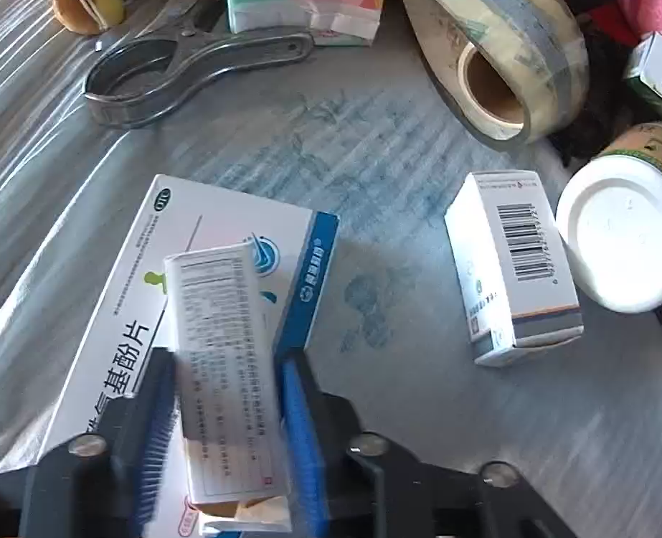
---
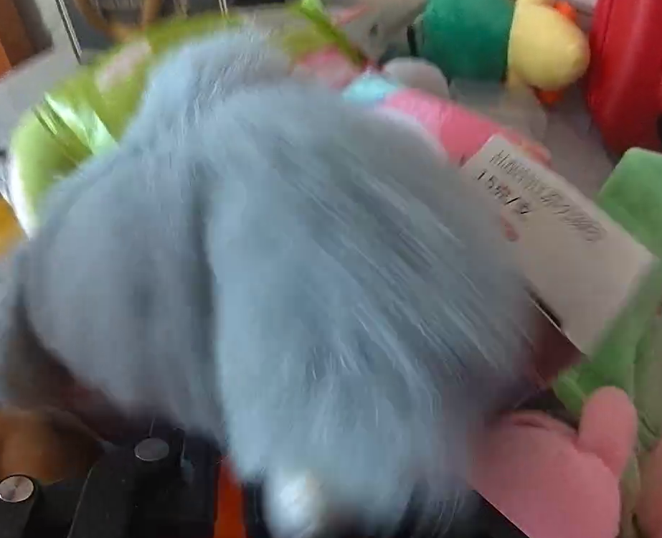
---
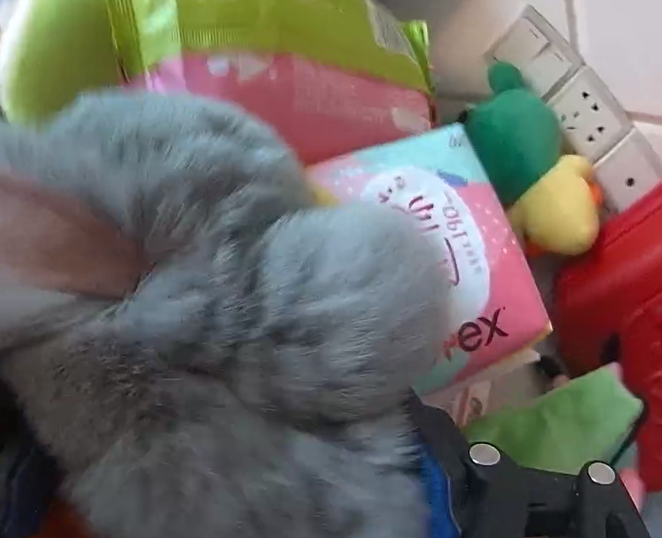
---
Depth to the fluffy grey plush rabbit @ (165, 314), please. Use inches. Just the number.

2.6

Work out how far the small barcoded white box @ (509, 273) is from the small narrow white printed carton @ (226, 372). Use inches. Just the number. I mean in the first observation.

3.4

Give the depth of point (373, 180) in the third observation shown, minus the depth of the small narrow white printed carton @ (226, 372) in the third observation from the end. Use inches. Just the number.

0.8

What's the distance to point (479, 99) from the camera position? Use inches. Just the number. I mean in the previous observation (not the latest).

14.3

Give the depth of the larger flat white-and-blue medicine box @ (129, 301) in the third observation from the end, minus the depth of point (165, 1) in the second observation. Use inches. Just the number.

-9.9

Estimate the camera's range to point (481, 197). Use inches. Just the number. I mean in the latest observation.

5.4

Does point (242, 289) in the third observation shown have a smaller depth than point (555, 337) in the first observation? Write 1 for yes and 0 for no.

1

